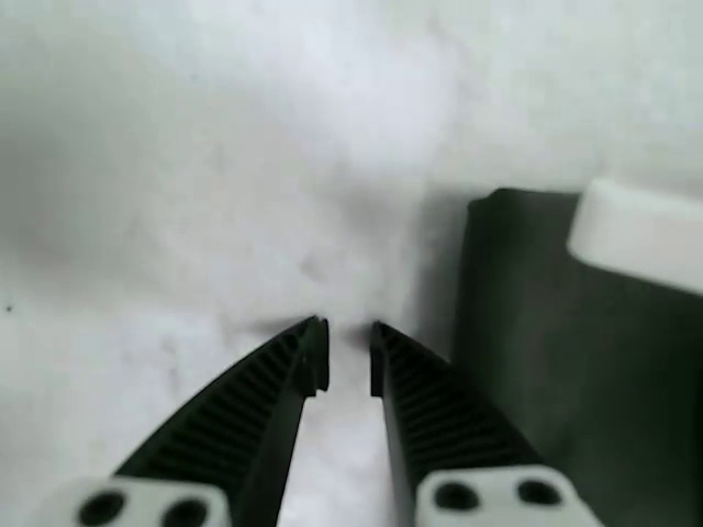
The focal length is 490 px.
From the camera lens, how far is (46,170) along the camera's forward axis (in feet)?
0.34

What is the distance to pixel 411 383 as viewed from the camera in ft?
0.34

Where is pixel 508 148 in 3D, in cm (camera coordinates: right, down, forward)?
(3.2, -2.4, 10.3)

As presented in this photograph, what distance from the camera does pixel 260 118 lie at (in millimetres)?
101

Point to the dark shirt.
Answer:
(516, 374)

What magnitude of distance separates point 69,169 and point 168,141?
0.073ft

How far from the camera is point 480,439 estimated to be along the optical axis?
8.8 centimetres

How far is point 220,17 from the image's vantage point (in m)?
0.09

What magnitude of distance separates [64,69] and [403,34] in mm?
65

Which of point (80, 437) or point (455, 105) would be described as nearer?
point (455, 105)

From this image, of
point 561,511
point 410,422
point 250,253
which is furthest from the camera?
point 250,253

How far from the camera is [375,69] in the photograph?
9.5 cm

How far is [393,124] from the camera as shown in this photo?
0.336 feet

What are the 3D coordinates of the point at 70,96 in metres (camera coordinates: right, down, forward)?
(-0.055, -0.033, 0.098)

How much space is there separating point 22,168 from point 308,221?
0.199 ft

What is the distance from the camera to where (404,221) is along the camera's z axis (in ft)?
0.37

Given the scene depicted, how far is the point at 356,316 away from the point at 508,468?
0.06m

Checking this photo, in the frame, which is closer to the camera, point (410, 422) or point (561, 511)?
point (561, 511)
